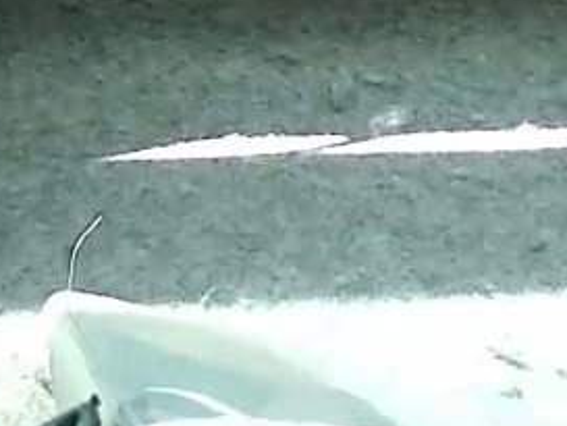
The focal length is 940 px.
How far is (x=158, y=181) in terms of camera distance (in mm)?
357

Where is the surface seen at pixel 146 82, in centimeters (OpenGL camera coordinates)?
(-5.6, 5.4, -38.8)

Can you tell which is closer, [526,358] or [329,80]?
[526,358]

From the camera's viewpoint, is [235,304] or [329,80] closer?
[235,304]

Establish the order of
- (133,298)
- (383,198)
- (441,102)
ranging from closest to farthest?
(133,298) → (383,198) → (441,102)

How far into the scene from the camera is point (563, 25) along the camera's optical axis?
435mm

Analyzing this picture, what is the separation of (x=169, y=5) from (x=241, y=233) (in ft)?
0.416

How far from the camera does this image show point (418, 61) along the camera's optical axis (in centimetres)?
41.3

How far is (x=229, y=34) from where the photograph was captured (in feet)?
1.347

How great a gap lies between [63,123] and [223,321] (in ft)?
0.361

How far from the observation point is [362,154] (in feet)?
1.234

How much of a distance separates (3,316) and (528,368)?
0.583ft

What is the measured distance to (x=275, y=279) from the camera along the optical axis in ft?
1.102

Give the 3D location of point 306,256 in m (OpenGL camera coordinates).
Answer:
(0.008, -0.016, -0.344)

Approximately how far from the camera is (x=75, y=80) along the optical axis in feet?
1.261

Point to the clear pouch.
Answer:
(200, 379)

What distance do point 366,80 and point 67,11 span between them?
132 mm

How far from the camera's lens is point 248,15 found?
419 mm
